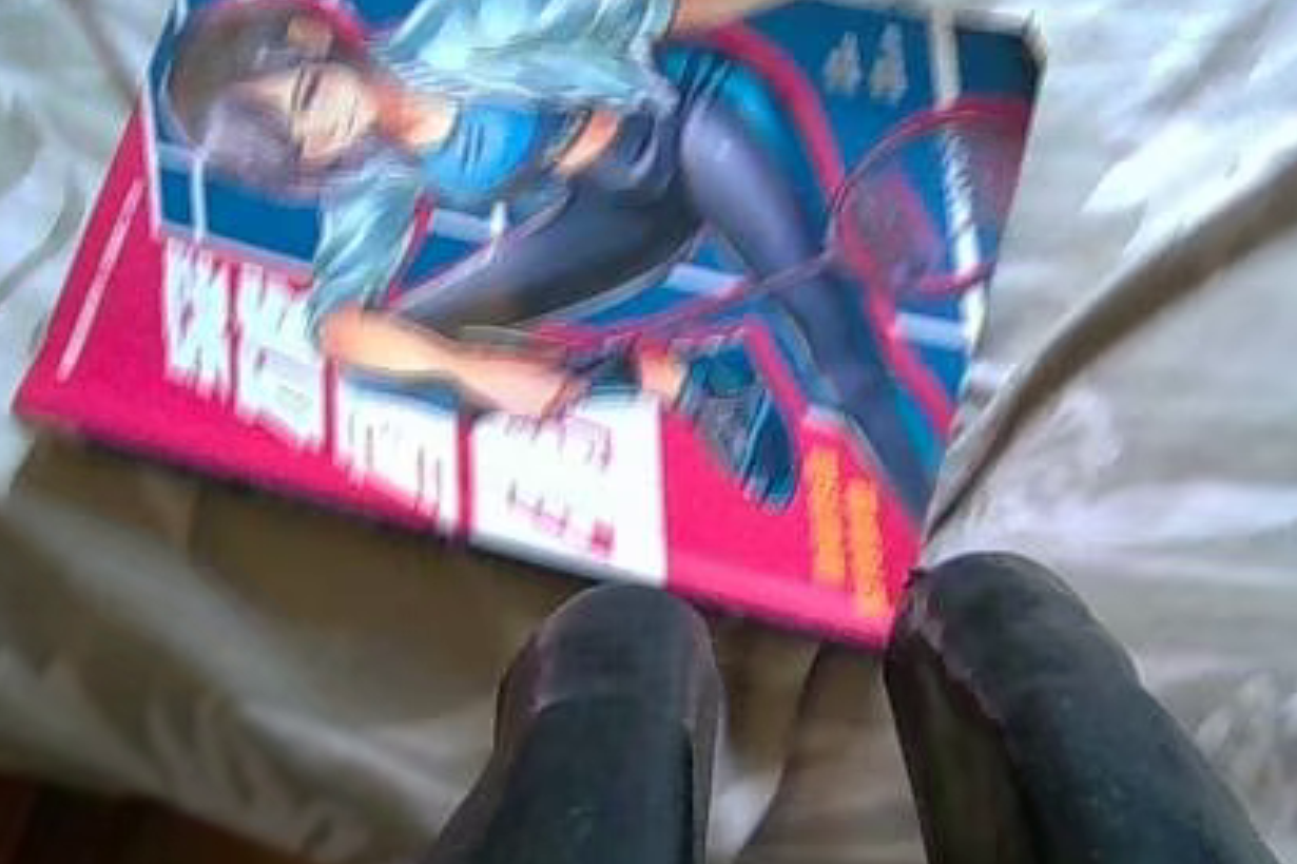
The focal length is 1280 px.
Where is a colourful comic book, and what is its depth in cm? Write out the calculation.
Pixel: (580, 257)
Edges: (130, 123), (971, 344)
Apparent size = sqrt((971 - 130)^2 + (344 - 123)^2) = 870 px
Physical size: about 19.7 cm
Depth = focal length * physical size / apparent size = 1280 * 19.7 / 870 = 29.0 cm
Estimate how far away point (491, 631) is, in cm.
29.1
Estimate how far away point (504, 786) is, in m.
0.068
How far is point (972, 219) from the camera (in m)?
0.277
